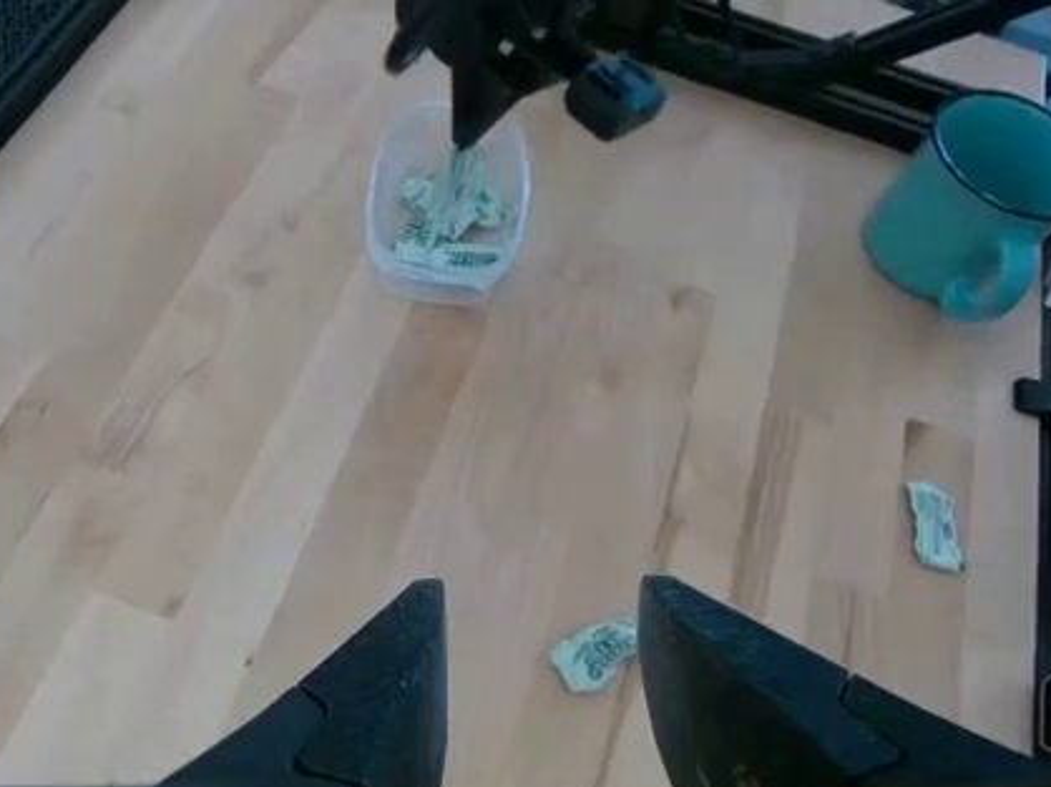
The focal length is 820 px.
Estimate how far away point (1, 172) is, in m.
0.526
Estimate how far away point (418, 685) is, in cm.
7.8
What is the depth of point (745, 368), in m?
0.531
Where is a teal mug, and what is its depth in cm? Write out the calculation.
Location: (999, 177)
Opposite edges: (914, 157), (1039, 242)
Apparent span = √((1039 − 914)² + (242 − 157)²) = 151 px
Actual span ≈ 9.3 cm
Distance from the camera = focal length × actual span ÷ apparent span = 820 × 9.3 ÷ 151 = 50.5 cm
